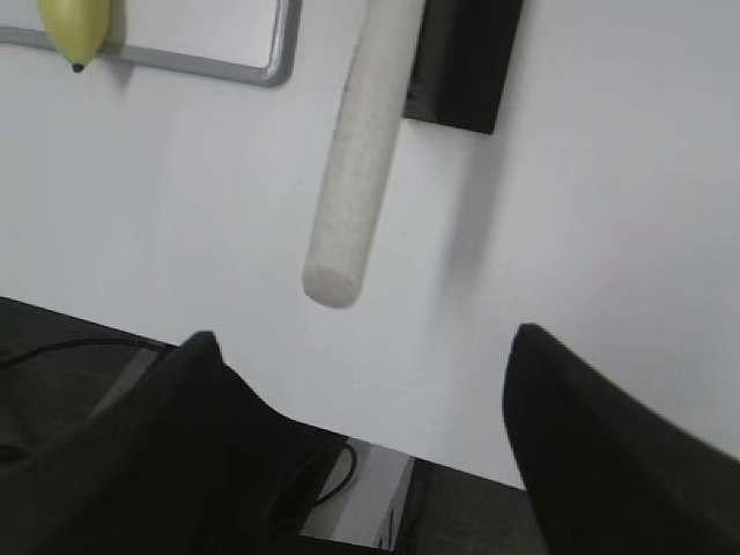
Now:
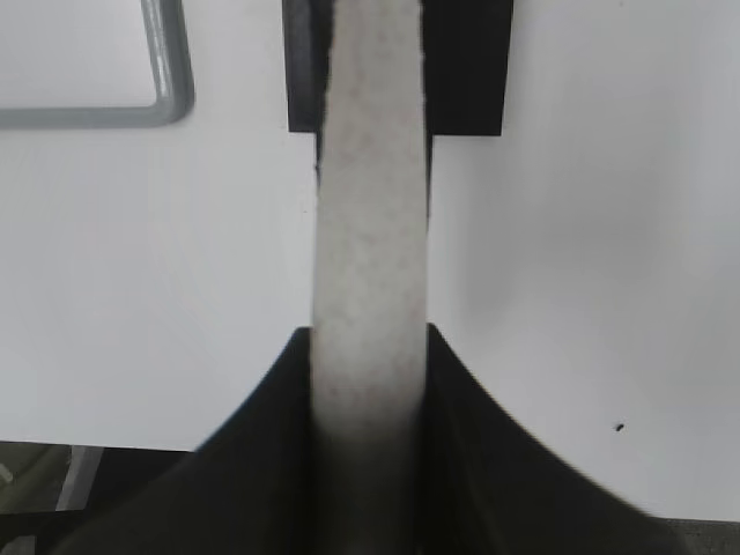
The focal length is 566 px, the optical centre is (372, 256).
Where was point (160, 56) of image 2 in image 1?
[278, 34]
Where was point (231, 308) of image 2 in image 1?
[272, 232]
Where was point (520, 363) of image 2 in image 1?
[485, 324]
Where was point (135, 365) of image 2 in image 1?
[185, 268]
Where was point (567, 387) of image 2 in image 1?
hidden
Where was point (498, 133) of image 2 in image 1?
[491, 133]
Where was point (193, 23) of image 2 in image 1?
[305, 21]
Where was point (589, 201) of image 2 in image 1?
[553, 193]
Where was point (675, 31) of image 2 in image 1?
[623, 80]
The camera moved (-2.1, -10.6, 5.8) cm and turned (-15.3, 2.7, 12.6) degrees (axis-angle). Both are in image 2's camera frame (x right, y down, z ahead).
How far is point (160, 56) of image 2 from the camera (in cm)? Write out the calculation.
Match in image 1: (278, 34)
Lens distortion: small
With the camera's turn undone = (278, 34) rotated by (15.3, -2.7, -12.6) degrees = (161, -133)
Shift in y = -133 - 56 = -189 px
Pixels from centre = -133 - 256 = -389 px
Depth = (focal length × move down - pixels from centre × move ahead) / shift = (566 × (-10.6) - (-389) × 5.8) / (-189) = (-5999.6 - (-2256.2)) / (-189) = -3743.4 / (-189) = 19.8 cm
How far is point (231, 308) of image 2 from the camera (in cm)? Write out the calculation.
Match in image 1: (272, 232)
Lens distortion: small
With the camera's turn undone = (272, 232) rotated by (15.3, -2.7, -12.6) degrees = (219, 103)
Shift in y = 103 - 308 = -205 px
Pixels from centre = 103 - 256 = -153 px
Depth = (focal length × move down - pixels from centre × move ahead) / shift = (566 × (-10.6) - (-153) × 5.8) / (-205) = (-5999.6 - (-887.4)) / (-205) = -5112.2 / (-205) = 24.9 cm
